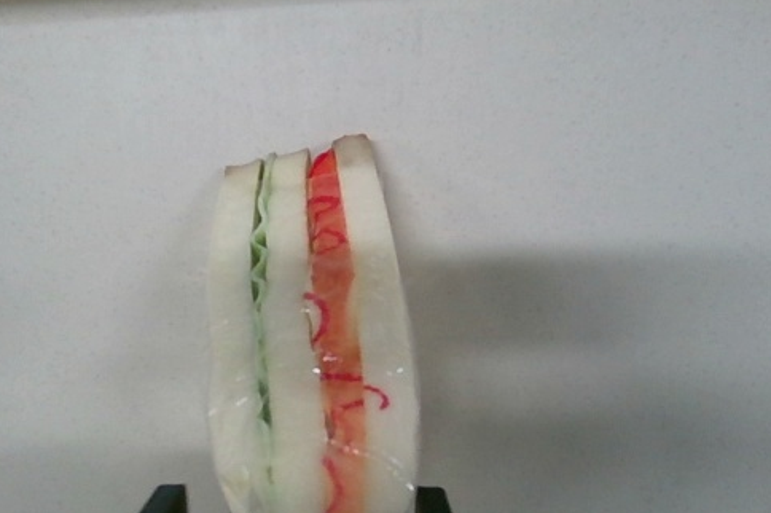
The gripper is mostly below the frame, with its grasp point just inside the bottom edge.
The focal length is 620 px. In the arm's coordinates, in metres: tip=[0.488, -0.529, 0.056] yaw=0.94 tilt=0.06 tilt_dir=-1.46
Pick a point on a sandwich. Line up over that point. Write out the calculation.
Sandwich: at (314, 368)
Where the gripper would land: (304, 512)
Offset right in the image ≈ 0.004 m
Offset up in the image ≈ 0.042 m
Image right, in the arm's axes = (cos(yaw), sin(yaw)) = (cos(0.94), sin(0.94)) = (0.590, 0.808)
Image up, in the arm's axes = (-sin(yaw), cos(yaw)) = (-0.808, 0.590)
Move = offset right × image right + offset up × image up = 0.004 × (0.590, 0.808) + 0.042 × (-0.808, 0.590) = (-0.032, 0.028) m
Target = tip + move = (0.488, -0.529) + (-0.032, 0.028) = (0.456, -0.501) m
Length of the move = √((-0.032)² + 0.028²) = 0.043 m
Already lined up (within 0.02 m)? 0.043 ≥ 0.02, so no
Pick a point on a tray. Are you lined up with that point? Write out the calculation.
Tray: at (631, 163)
Where the gripper would land: (304, 512)
Offset right in the image ≈ 0.099 m
Offset up in the image ≈ 0.091 m
Image right, in the arm's axes = (cos(yaw), sin(yaw)) = (cos(0.94), sin(0.94)) = (0.590, 0.808)
Image up, in the arm's axes = (-sin(yaw), cos(yaw)) = (-0.808, 0.590)
Move = offset right × image right + offset up × image up = 0.099 × (0.590, 0.808) + 0.091 × (-0.808, 0.590) = (-0.015, 0.134) m
Target = tip + move = (0.488, -0.529) + (-0.015, 0.134) = (0.473, -0.395) m
Length of the move = √((-0.015)² + 0.134²) = 0.135 m
Lined up (within 0.02 m)? 0.135 ≥ 0.02, so no
